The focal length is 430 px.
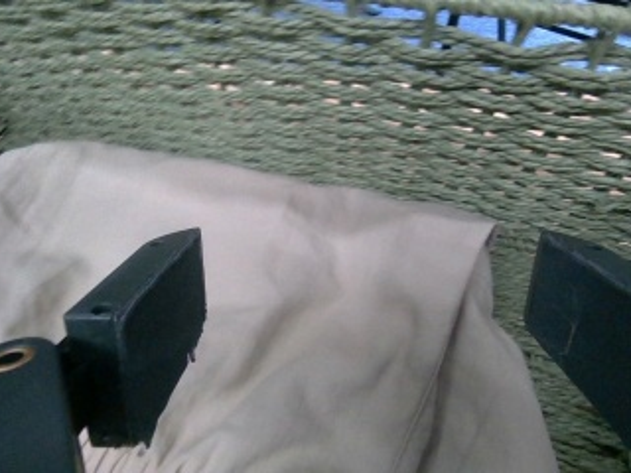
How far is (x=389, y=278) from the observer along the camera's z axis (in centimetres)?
16.7

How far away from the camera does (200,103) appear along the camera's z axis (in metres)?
0.198

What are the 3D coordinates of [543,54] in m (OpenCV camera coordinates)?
(0.068, -0.055, 0.126)

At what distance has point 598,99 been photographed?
0.131 metres

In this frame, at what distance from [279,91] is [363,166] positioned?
0.164ft

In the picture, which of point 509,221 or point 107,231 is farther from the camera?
point 107,231

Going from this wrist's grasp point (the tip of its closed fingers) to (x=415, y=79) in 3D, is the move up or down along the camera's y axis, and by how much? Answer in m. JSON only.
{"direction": "up", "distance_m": 0.061}

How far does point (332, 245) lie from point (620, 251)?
0.122 meters

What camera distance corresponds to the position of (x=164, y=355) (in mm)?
68

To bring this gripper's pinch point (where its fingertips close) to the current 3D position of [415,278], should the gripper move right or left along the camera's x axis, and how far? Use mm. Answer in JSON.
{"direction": "right", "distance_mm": 26}

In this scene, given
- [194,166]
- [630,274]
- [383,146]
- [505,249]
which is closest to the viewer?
[630,274]

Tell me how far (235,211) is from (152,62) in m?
0.075

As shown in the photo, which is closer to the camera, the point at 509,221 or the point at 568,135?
the point at 568,135

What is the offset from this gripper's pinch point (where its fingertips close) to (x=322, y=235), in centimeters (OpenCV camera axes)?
(-0.8, -0.7, 8.0)

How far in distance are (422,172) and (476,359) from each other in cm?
8.1

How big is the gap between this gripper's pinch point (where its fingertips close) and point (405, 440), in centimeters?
6.6

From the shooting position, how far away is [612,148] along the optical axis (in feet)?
0.467

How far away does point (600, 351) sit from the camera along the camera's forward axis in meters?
0.073

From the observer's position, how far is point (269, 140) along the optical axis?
0.662ft

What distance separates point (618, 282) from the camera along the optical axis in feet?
0.223

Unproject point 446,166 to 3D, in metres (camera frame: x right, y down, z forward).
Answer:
(0.054, -0.029, 0.176)

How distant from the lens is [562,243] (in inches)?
3.21

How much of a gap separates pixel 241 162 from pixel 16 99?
5.88 inches

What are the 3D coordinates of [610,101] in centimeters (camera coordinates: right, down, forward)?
(9.1, -4.2, 13.0)

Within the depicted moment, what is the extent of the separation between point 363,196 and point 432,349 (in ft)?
0.277

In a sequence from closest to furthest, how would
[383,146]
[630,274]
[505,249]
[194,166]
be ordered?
[630,274] < [383,146] < [505,249] < [194,166]
